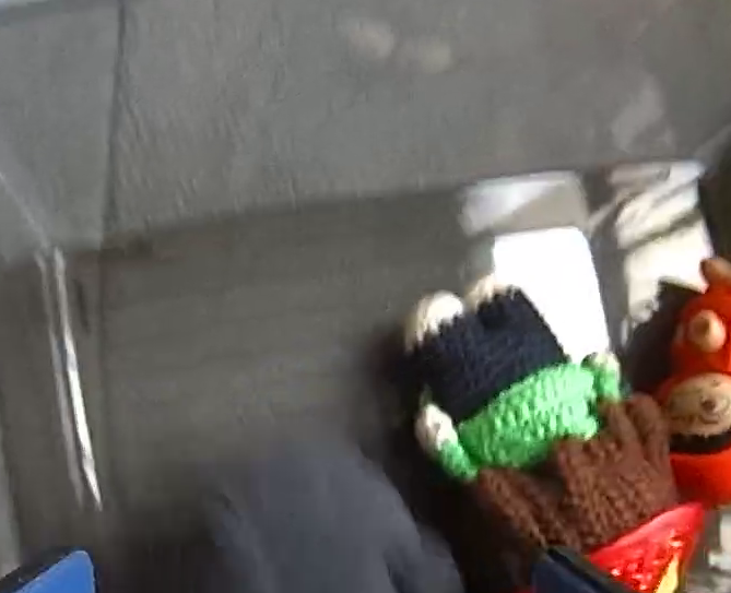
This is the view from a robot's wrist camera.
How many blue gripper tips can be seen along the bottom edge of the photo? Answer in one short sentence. There are two blue gripper tips.
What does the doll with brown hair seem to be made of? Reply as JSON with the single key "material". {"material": "yarn"}
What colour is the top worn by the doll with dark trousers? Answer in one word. Green
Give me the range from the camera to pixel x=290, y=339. That's 0.286 metres.
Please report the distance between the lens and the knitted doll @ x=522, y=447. It's roughly 0.250 metres from the lens.
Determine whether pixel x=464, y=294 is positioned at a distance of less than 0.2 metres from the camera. no
